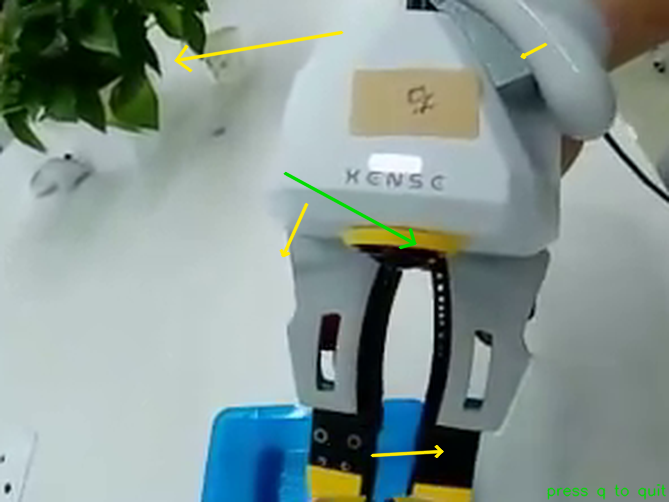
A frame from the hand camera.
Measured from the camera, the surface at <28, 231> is 60 cm away.
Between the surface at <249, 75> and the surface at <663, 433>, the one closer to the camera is the surface at <663, 433>.
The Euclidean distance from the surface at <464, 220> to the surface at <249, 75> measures 71 cm.
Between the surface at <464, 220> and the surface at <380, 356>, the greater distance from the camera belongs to the surface at <380, 356>.
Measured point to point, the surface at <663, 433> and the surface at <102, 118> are 59 cm apart.
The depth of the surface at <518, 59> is 9 cm.
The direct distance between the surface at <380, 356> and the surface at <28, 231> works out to 64 cm.
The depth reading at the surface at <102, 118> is 48 cm.
